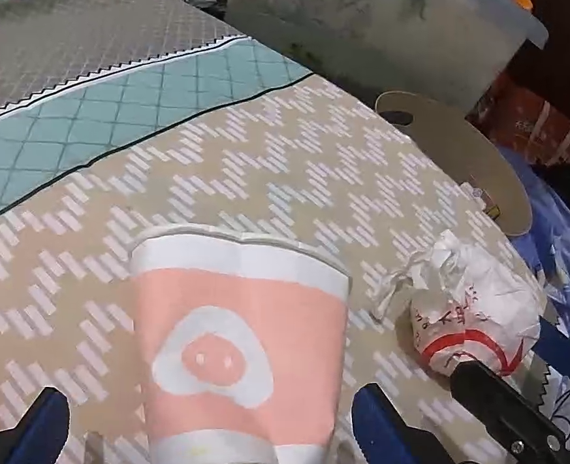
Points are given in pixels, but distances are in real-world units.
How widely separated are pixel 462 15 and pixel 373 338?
0.42 meters

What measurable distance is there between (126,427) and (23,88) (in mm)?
245

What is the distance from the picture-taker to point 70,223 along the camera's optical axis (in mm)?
170

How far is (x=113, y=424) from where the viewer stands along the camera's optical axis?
0.401 feet

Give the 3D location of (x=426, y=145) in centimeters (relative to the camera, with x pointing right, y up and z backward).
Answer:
(18.9, 11.7, -50.2)

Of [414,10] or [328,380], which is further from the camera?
[414,10]

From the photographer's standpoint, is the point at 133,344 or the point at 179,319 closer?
the point at 179,319

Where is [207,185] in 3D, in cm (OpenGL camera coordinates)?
(-4.1, 2.6, -21.6)

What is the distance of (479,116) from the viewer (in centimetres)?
106.3

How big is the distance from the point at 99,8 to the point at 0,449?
43.9 cm

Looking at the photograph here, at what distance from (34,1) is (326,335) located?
45.1cm

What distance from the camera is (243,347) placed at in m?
0.12

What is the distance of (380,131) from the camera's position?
32.0 centimetres

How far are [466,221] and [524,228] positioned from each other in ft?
0.49

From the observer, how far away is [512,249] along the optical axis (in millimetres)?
291

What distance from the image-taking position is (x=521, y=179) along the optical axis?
0.75m

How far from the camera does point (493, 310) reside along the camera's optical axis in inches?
6.66

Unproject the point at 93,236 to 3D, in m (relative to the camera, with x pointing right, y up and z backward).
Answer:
(-0.087, -0.001, -0.169)

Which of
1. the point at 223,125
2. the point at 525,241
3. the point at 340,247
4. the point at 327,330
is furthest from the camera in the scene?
the point at 525,241

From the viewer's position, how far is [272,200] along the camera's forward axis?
226 millimetres

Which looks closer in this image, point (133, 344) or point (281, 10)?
point (133, 344)

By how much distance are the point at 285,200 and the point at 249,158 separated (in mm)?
38

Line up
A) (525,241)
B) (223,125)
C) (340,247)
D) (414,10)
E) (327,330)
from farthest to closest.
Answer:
(525,241) → (414,10) → (223,125) → (340,247) → (327,330)
